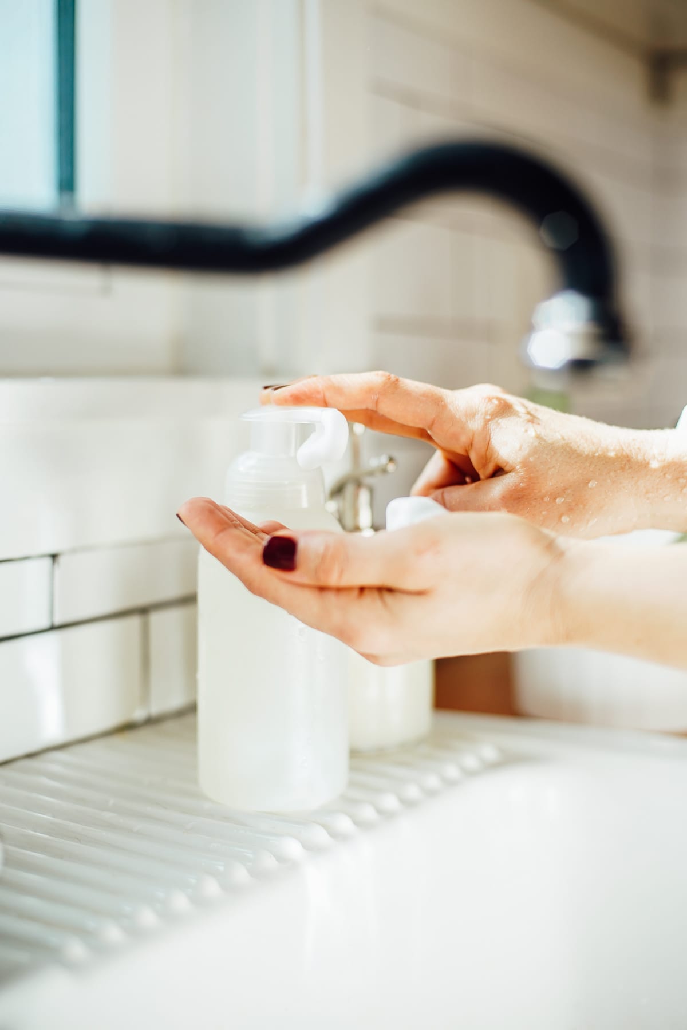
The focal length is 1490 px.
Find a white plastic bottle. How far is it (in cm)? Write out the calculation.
Position in the image: (269, 645)
Opposite edges: (263, 808), (281, 410)
Apparent span = √((281 − 263)² + (808 − 410)²) = 398 px
Actual span ≈ 18.5 cm
Depth = focal length × actual span / apparent span = 1490 × 18.5 / 398 = 69.3 cm
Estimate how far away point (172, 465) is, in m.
0.82
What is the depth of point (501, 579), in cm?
57.4
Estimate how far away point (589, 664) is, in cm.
88.8
